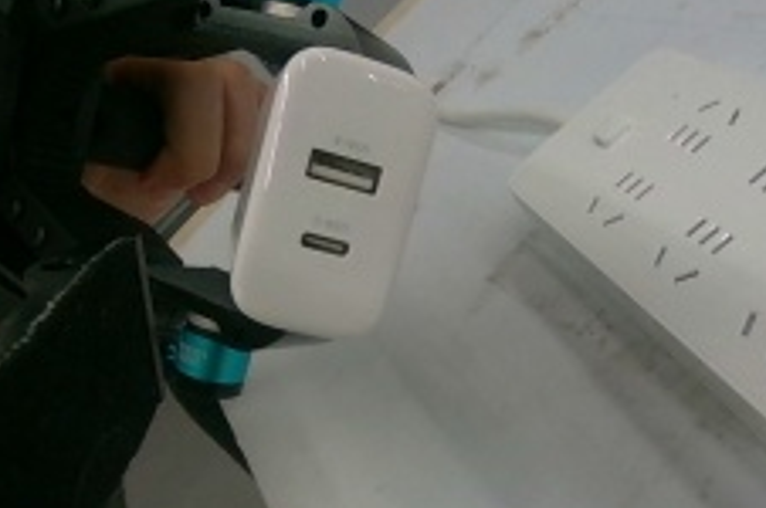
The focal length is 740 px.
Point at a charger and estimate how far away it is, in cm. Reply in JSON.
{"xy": [347, 116], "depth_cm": 12.0}
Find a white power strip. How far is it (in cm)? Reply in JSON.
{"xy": [686, 177], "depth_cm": 25.0}
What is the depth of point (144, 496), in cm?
183.6
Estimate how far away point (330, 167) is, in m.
0.121
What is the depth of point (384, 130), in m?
0.121
